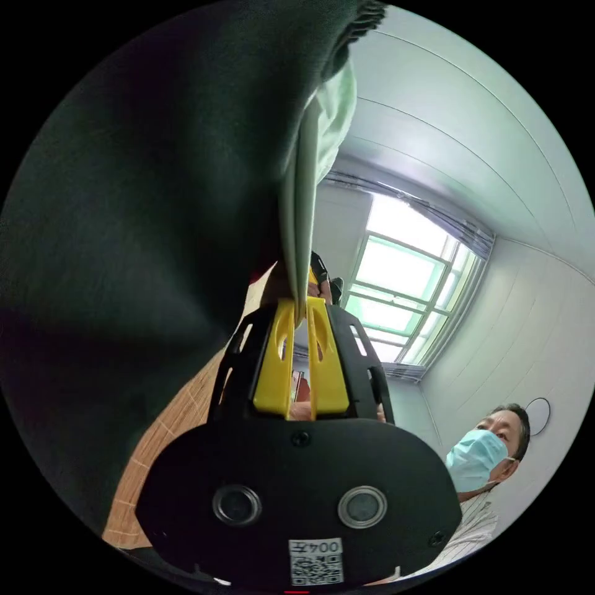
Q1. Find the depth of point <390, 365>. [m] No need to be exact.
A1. about 3.12 m

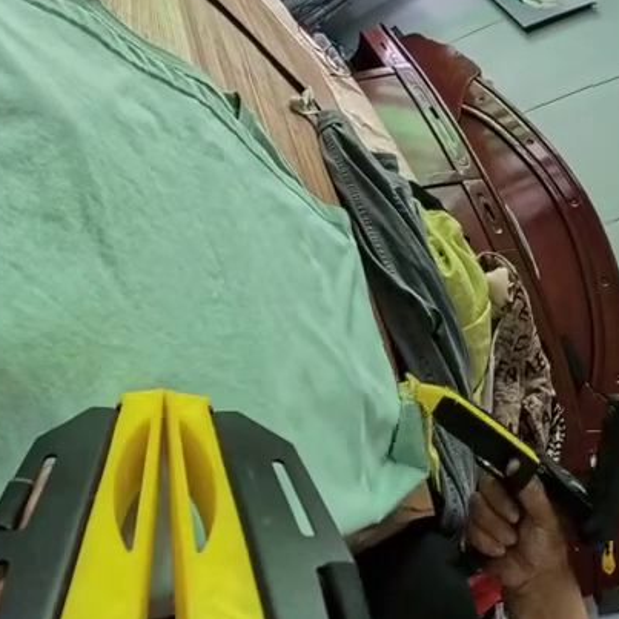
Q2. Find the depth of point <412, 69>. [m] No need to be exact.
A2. about 2.04 m

